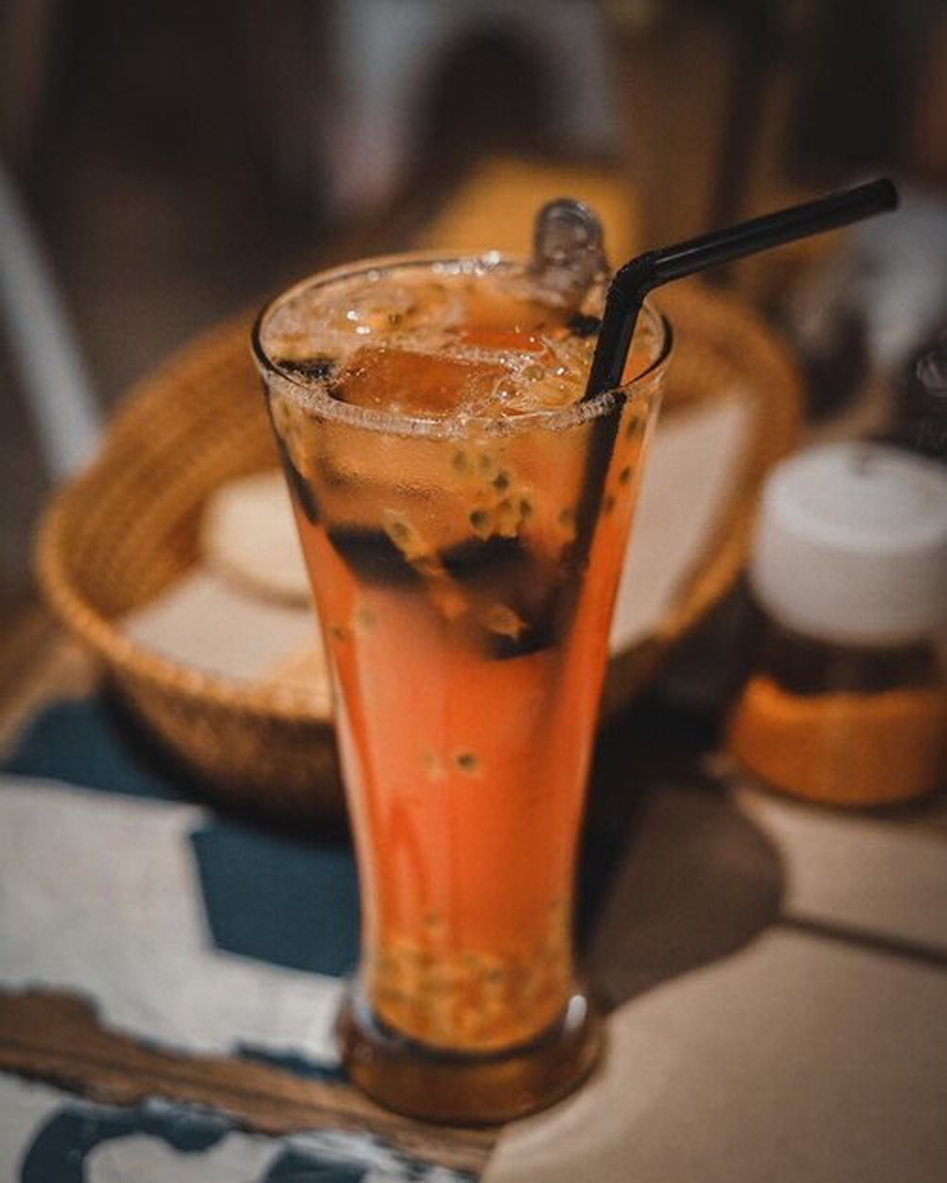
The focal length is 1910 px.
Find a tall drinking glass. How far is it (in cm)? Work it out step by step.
Location: (458, 649)
Edges: (443, 263), (481, 1117)
Span in pixels = sqrt((481 - 443)^2 + (1117 - 263)^2) = 855 px
Actual span: about 17.9 cm
Depth = focal length * actual span / span in pixels = 1910 * 17.9 / 855 = 40.0 cm
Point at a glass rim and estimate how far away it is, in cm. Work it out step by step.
Location: (443, 424)
Edges: (250, 341), (654, 382)
Span in pixels = sqrt((654 - 250)^2 + (382 - 341)^2) = 406 px
Actual span: about 7.7 cm
Depth = focal length * actual span / span in pixels = 1910 * 7.7 / 406 = 36.2 cm
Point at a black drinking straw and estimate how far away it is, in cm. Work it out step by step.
Location: (717, 254)
Edges: (600, 329), (883, 178)
Span in pixels = sqrt((883 - 600)^2 + (329 - 178)^2) = 321 px
Actual span: about 6.1 cm
Depth = focal length * actual span / span in pixels = 1910 * 6.1 / 321 = 36.3 cm
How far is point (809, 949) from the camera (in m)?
0.484
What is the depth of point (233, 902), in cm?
50.2
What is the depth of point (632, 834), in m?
0.521
